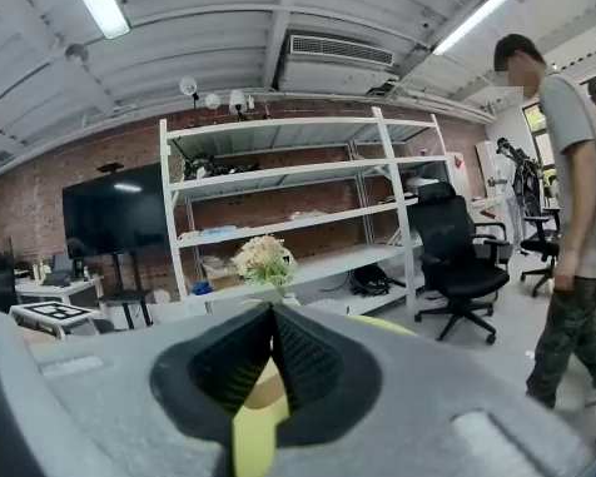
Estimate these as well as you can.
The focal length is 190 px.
Query: Let me know the depth of the spot at 234,102.
Result: 1.37 metres
Query: From the camera's point of view, which is nearer: the spot at 405,324 or the spot at 417,93?
Result: the spot at 405,324
Query: Which of these is closer to the viewer: the spot at 164,143 or the spot at 212,219?
Result: the spot at 164,143
Query: Checking: how far is the spot at 212,219 from the spot at 164,143?
Result: 0.97 metres
Query: Please tell me the depth of the spot at 303,182 as seen from the camera.
Result: 2.17 metres
